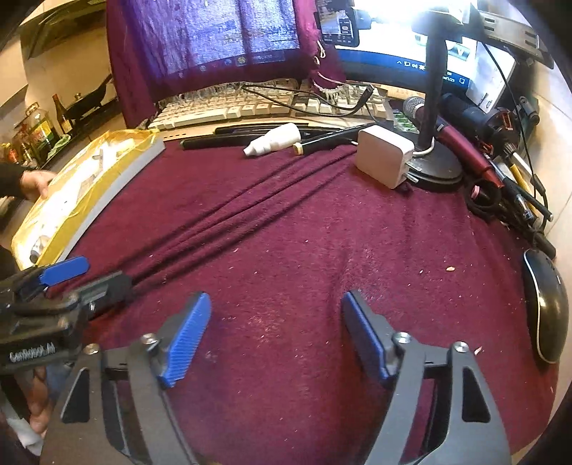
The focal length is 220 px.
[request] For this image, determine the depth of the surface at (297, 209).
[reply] About 7.0 inches
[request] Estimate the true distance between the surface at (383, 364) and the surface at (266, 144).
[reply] About 9.0 inches
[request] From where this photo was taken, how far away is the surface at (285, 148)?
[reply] About 9.5 inches
